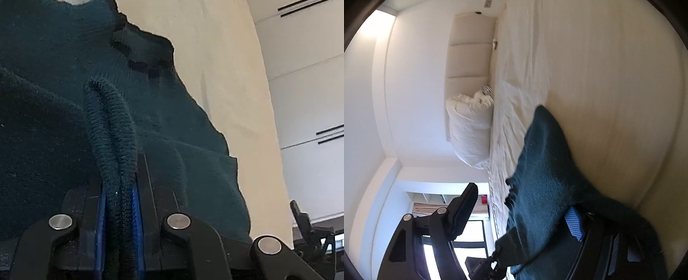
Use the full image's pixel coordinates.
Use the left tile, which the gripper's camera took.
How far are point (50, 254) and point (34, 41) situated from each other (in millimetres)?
135

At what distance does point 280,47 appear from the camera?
80.24 inches

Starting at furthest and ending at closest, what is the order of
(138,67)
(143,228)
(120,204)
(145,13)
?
1. (145,13)
2. (138,67)
3. (120,204)
4. (143,228)

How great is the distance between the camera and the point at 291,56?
6.546 ft

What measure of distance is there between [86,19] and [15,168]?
12.6 centimetres

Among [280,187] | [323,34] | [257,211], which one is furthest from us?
[323,34]

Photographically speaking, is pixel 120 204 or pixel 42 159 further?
pixel 42 159

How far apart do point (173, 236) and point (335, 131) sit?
2.05 m

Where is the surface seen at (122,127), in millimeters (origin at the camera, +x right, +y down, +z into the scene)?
(-22, -5, 130)

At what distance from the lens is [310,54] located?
6.342 feet

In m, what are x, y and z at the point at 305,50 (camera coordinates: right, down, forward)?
(1.006, -0.602, 1.951)

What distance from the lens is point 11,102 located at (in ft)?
0.43

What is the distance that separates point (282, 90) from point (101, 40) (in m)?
2.00

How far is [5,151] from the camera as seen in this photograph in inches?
4.95

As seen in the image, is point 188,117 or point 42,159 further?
point 188,117

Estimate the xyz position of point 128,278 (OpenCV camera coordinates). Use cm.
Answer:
(-1.5, 5.6, 10.9)

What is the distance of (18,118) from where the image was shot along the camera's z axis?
0.436 feet

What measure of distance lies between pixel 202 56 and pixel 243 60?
1.327 ft

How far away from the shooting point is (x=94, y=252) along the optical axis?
0.254 ft

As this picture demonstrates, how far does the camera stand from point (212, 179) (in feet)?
0.97

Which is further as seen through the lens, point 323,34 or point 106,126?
point 323,34

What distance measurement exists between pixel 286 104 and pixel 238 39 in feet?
4.20

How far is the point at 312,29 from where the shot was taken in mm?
1934
